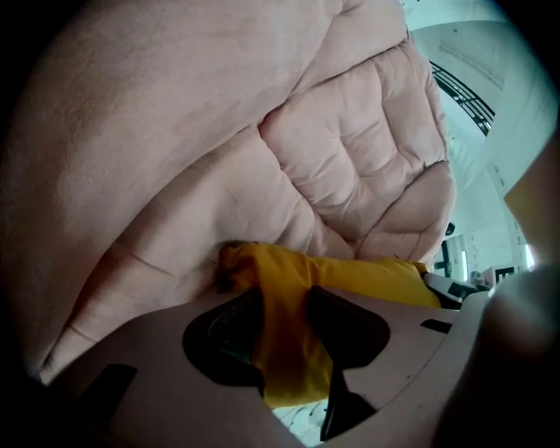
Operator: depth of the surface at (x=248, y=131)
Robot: Somewhere near 136 millimetres.
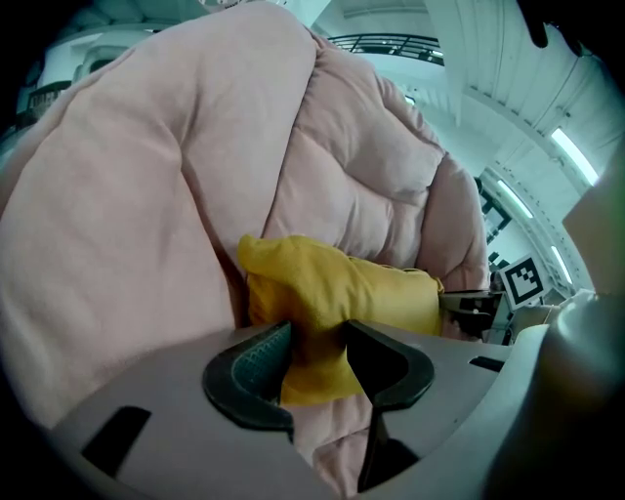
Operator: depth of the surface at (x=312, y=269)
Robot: Somewhere near 96 millimetres.
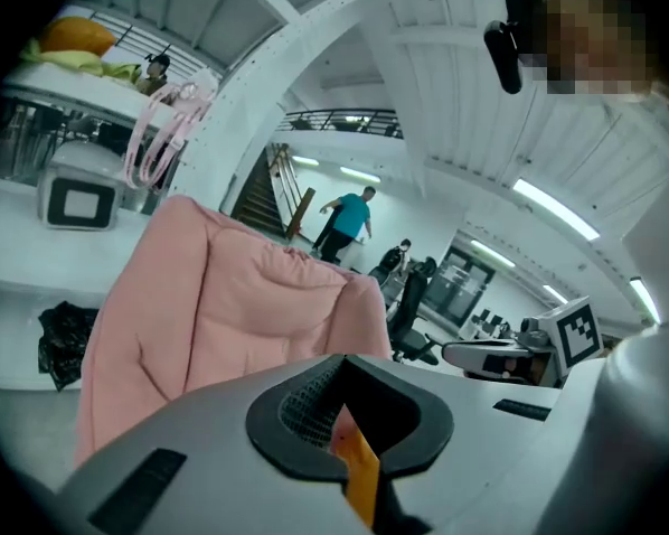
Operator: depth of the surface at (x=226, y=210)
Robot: Somewhere near 2488 millimetres.
